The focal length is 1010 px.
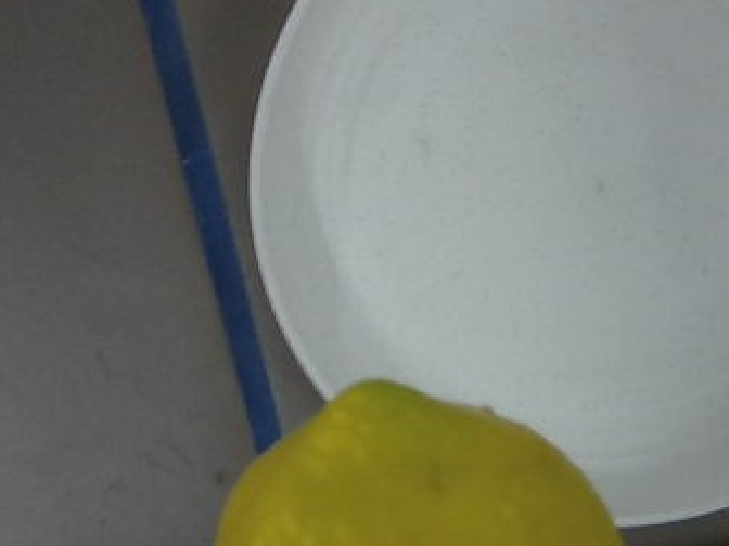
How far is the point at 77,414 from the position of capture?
0.32 m

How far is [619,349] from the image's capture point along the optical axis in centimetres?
30.8

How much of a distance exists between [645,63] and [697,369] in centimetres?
9.3

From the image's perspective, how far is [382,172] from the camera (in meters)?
0.29

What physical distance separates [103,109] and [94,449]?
0.360ft

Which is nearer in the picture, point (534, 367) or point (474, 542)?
point (474, 542)

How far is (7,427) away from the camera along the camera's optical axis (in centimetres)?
32.3

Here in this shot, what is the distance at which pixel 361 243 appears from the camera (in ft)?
0.98

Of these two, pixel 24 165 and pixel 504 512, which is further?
pixel 24 165

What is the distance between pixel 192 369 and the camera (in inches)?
12.49

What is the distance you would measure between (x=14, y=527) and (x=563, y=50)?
0.760ft

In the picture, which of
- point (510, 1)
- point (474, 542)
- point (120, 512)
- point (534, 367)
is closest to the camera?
point (474, 542)

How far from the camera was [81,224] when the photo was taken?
0.31m

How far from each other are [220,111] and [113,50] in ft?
0.12

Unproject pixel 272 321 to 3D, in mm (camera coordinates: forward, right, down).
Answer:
(313, -29, 15)

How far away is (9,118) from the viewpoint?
0.30 m

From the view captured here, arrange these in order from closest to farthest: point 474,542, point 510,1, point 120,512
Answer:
point 474,542, point 510,1, point 120,512

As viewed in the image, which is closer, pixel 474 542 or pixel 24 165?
pixel 474 542

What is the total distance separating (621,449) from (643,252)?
0.200ft

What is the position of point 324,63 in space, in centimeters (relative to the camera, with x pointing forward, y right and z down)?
(27.9, -1.1, -5.8)

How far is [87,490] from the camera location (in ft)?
1.08

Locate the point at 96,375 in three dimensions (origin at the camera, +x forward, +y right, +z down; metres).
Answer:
(0.318, -0.085, 0.033)

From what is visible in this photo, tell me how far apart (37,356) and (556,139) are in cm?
17.3
